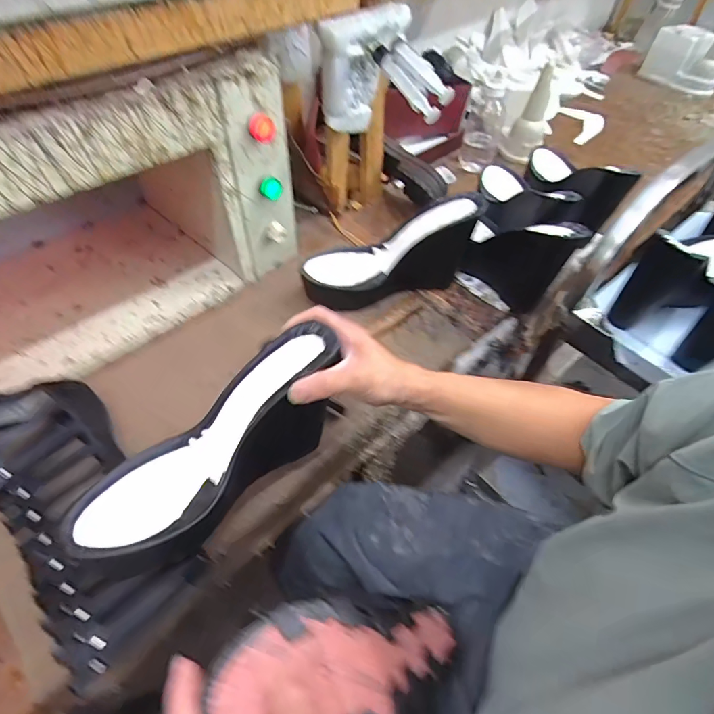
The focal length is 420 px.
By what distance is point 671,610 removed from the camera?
0.742 feet

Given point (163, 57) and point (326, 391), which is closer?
point (326, 391)

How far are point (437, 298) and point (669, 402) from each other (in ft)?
1.19

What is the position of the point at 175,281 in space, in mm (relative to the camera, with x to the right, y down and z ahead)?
(-275, -114, 636)

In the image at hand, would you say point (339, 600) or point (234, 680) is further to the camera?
point (339, 600)

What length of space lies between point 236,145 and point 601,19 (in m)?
1.28

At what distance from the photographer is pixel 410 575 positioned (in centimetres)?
47.6

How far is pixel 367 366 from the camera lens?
0.37 m

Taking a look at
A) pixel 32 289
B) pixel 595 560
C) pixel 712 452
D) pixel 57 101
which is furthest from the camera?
pixel 32 289

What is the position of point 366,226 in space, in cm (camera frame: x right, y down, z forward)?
(1.7, -22.9, 73.8)

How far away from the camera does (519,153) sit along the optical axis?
2.823 feet

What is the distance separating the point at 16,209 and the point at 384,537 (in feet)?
1.66

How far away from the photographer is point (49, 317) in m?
0.58

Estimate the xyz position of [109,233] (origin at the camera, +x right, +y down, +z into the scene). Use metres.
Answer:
(-0.421, -0.210, 0.714)

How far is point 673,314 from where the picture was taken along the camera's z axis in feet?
1.91

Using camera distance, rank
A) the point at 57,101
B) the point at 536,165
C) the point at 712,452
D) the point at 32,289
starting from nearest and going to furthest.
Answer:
the point at 712,452
the point at 57,101
the point at 32,289
the point at 536,165

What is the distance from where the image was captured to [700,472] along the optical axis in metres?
0.25

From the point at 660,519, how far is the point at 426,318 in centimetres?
39.7

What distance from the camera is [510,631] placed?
0.38m

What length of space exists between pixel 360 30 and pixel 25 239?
1.974 feet

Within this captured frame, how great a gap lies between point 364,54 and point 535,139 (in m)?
0.47

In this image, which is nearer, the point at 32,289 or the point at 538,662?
the point at 538,662

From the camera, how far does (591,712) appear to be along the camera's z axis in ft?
0.79
